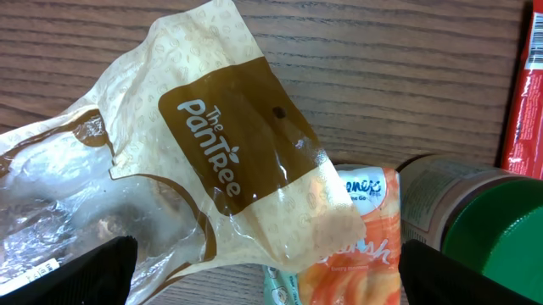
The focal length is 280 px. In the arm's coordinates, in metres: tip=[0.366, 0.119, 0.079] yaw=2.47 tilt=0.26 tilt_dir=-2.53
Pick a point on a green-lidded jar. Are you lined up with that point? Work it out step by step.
Green-lidded jar: at (472, 204)
Spot straight below the gripper: (262, 205)
Offset right in the picture: about 0.088 m
Offset up in the picture: about 0.008 m
Picture right, in the arm's axes = (cos(yaw), sin(yaw)) = (cos(2.47), sin(2.47)) = (-0.783, 0.622)
Picture up, in the arm's axes = (-sin(yaw), cos(yaw)) = (-0.622, -0.783)
Move = offset right * picture right + offset up * picture up = 0.088 * (-0.783, 0.622) + 0.008 * (-0.622, -0.783) = (-0.074, 0.048) m
New position = tip + move = (0.366, 0.119) + (-0.074, 0.048) = (0.292, 0.167) m
Distance to move = sqrt((-0.074)^2 + 0.048^2) = 0.088 m
Lined up (within 0.02 m)? 0.088 >= 0.02, so no
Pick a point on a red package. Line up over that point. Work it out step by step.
Red package: at (523, 158)
Spot straight below the gripper: (262, 205)
Offset right in the picture: about 0.166 m
Offset up in the picture: about 0.017 m
Picture right, in the arm's axes = (cos(yaw), sin(yaw)) = (cos(2.47), sin(2.47)) = (-0.783, 0.622)
Picture up, in the arm's axes = (-sin(yaw), cos(yaw)) = (-0.622, -0.783)
Move = offset right * picture right + offset up * picture up = 0.166 * (-0.783, 0.622) + 0.017 * (-0.622, -0.783) = (-0.141, 0.090) m
New position = tip + move = (0.366, 0.119) + (-0.141, 0.090) = (0.225, 0.209) m
Distance to move = sqrt((-0.141)^2 + 0.090^2) = 0.167 m
Lined up before moving (within 0.02 m)? 0.167 >= 0.02, so no
